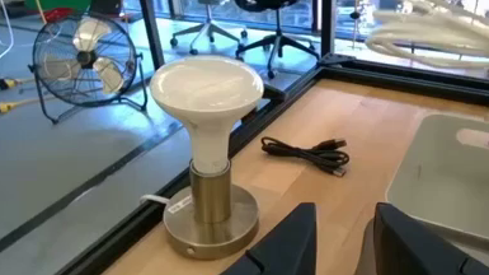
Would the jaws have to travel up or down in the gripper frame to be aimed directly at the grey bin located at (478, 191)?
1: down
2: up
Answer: 1: down
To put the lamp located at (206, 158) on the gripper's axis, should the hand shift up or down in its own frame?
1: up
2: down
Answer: 2: down
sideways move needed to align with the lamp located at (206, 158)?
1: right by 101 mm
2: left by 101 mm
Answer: 2: left by 101 mm
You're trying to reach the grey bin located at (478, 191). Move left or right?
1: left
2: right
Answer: 2: right
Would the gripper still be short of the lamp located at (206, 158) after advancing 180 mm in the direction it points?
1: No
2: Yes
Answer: 2: Yes
